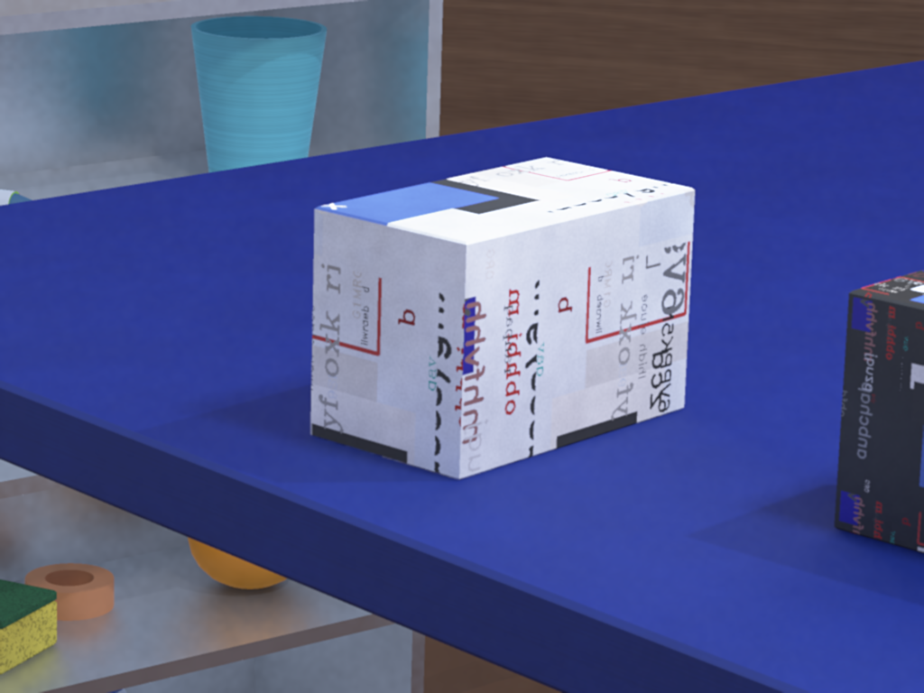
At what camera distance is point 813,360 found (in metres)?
1.206

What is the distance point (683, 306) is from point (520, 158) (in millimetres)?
423

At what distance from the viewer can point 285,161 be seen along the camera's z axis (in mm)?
1515

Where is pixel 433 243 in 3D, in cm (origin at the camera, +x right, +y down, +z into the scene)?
(-0.9, -3.3, 103.9)

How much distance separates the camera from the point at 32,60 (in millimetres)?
2067

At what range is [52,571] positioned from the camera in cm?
211.3

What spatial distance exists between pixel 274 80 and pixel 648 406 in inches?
36.85

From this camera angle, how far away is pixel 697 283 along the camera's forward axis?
4.309 feet

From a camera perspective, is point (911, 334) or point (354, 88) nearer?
point (911, 334)

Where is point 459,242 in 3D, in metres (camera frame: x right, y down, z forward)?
(-0.001, -0.033, 1.032)

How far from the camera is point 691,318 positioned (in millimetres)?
1259

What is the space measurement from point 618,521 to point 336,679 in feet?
3.994

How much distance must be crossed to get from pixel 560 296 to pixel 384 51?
101.3cm

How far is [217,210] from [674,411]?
34.3 cm

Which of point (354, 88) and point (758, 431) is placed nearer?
point (758, 431)

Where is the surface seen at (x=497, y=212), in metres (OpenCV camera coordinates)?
(0.012, -0.044, 1.072)

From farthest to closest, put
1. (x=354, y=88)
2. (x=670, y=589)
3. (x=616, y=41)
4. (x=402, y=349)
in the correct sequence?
(x=616, y=41), (x=354, y=88), (x=402, y=349), (x=670, y=589)

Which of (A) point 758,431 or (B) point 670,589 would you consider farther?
(A) point 758,431

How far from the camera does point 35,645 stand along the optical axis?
6.608 feet

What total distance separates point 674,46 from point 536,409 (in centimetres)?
246.6

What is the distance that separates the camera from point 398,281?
1.053 metres

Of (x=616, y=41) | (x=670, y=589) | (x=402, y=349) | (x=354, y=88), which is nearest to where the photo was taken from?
(x=670, y=589)

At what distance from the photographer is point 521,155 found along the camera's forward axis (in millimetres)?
1545
